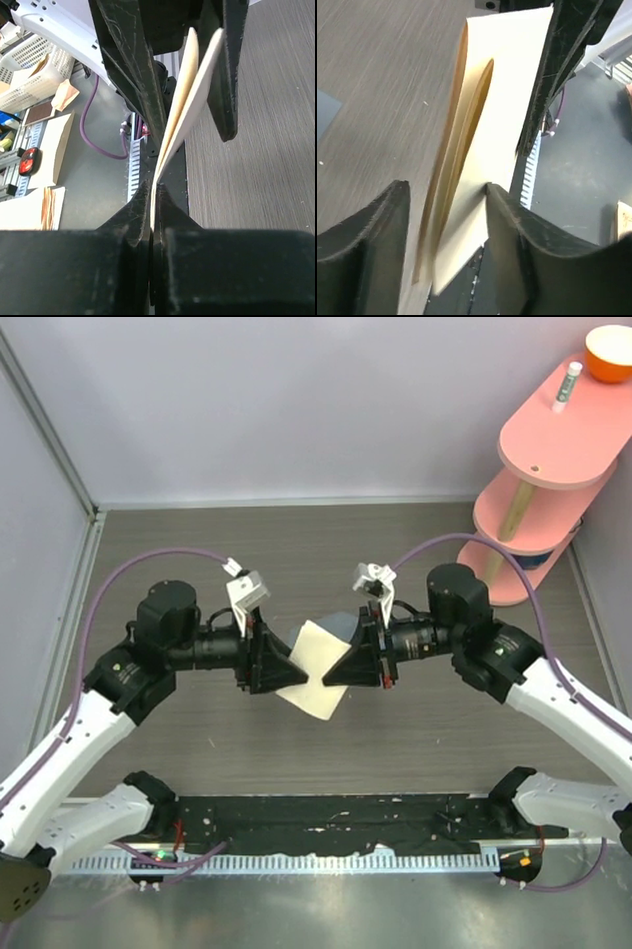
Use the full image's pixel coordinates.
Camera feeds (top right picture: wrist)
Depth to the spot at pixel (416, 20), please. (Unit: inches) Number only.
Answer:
21.5
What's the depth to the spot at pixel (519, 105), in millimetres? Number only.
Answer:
139
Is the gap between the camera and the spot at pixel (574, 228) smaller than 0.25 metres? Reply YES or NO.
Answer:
NO
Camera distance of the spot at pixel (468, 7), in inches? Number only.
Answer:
24.8
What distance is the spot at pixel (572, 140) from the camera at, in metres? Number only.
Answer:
0.640
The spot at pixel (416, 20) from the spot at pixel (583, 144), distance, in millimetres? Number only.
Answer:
407
